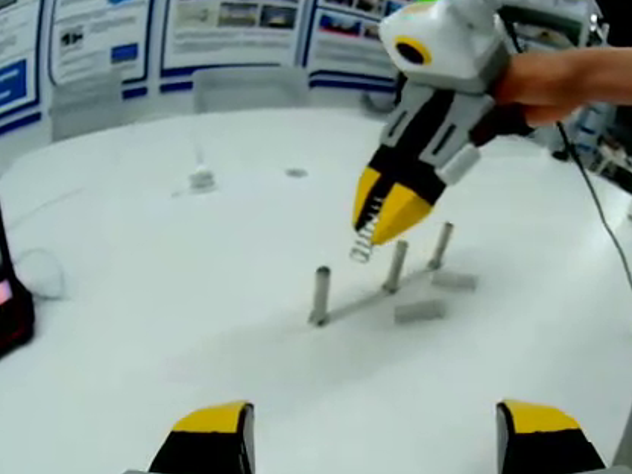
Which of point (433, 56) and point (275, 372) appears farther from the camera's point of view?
point (275, 372)

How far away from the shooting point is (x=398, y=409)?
0.205 m

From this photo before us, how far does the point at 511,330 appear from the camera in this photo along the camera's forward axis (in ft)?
0.898

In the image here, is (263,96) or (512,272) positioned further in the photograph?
(263,96)

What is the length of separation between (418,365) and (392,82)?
278.7 cm

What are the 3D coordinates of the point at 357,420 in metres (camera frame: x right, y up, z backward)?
(0.025, -0.127, -0.197)

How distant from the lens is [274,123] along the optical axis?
0.859 meters

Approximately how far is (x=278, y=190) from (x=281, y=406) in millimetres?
344

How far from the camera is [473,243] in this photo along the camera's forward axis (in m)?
0.414

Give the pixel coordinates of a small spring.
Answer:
(360, 243)

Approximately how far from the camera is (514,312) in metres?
0.297

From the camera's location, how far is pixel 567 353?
24.3 cm

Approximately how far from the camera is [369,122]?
1.018 meters

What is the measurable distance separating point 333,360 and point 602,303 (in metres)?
0.396

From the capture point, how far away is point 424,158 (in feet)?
0.655

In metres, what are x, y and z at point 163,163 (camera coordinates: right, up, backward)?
(-0.299, 0.143, -0.564)

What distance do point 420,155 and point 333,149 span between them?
52.0 cm
